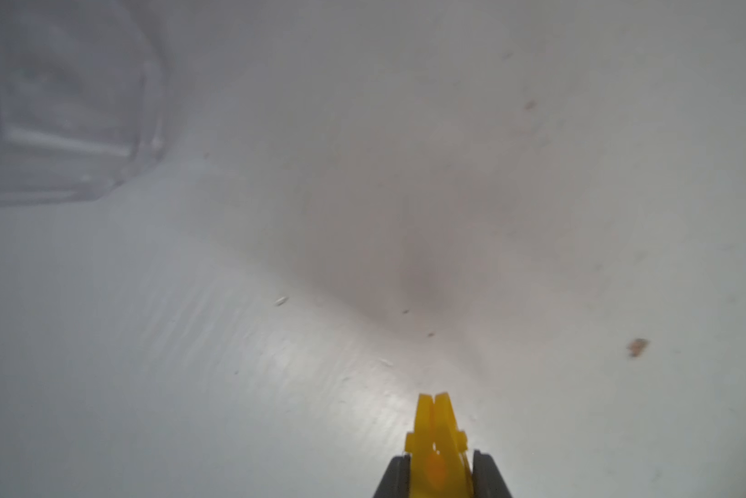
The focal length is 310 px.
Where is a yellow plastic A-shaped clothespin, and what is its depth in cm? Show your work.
Pixel: (440, 479)
Edge pixels: (410, 469), (469, 467)
Apparent span = √((469 − 410)² + (469 − 467)²) = 59 px
Real span ≈ 1.6 cm
Distance from the camera = focal length × real span ÷ apparent span = 310 × 1.6 ÷ 59 = 8.4 cm
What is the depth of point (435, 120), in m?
0.116
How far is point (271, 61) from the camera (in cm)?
10.5
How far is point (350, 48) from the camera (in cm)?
10.7
